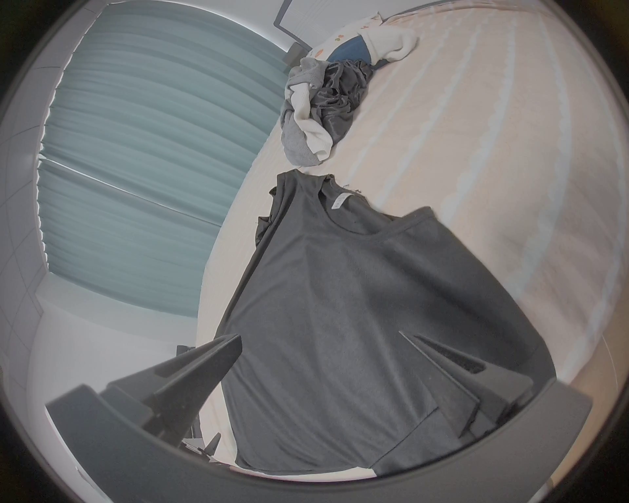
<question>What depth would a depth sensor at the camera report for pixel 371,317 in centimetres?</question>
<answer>approx. 14.7cm</answer>
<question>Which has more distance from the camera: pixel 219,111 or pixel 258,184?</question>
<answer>pixel 219,111</answer>
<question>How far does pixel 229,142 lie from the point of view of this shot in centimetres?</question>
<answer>approx. 120.1cm</answer>
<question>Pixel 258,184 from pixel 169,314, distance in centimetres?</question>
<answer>approx. 251.9cm</answer>
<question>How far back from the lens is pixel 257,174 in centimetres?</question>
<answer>approx. 79.2cm</answer>
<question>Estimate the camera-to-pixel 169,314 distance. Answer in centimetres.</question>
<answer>approx. 190.7cm</answer>
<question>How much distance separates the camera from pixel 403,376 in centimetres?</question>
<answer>approx. 10.6cm</answer>
